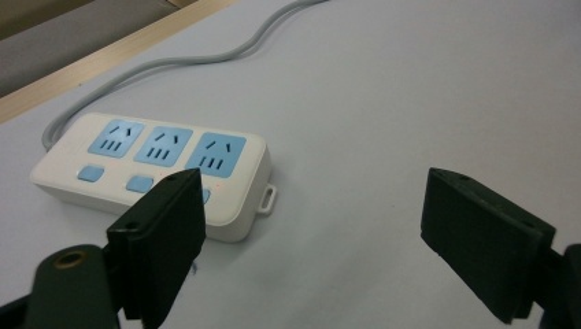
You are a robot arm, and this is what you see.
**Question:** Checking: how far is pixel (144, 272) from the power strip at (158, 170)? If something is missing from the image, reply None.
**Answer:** 5.7 inches

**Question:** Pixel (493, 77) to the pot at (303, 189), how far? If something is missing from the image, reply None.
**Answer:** None

